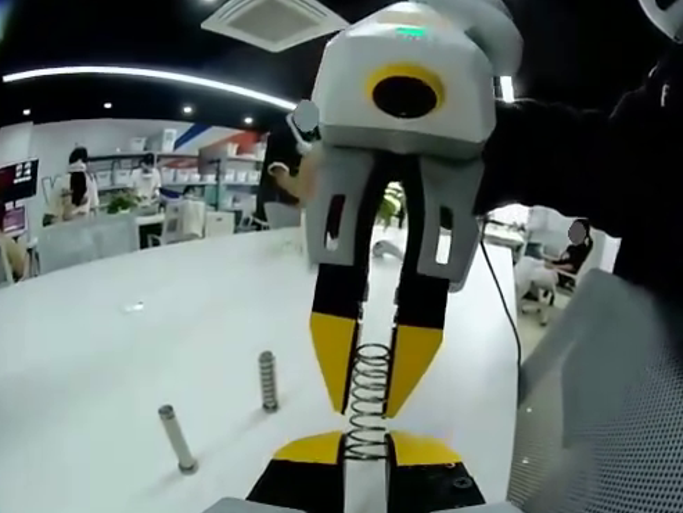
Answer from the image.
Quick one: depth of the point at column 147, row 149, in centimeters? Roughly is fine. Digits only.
349

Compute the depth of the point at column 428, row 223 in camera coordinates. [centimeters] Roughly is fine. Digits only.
13

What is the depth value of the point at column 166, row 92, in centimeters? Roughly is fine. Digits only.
339

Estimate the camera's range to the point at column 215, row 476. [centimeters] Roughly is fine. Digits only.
15

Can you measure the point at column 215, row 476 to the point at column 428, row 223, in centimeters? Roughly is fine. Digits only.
21

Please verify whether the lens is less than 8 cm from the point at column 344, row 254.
Nope

